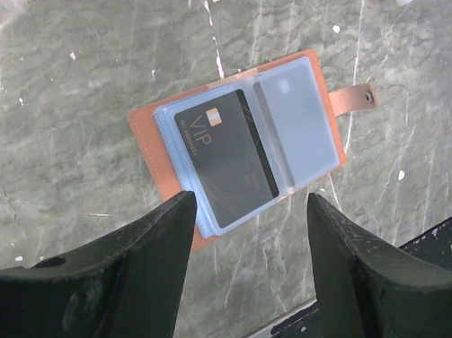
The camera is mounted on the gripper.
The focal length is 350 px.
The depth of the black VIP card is 241 millimetres.
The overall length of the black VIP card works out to 84 millimetres.
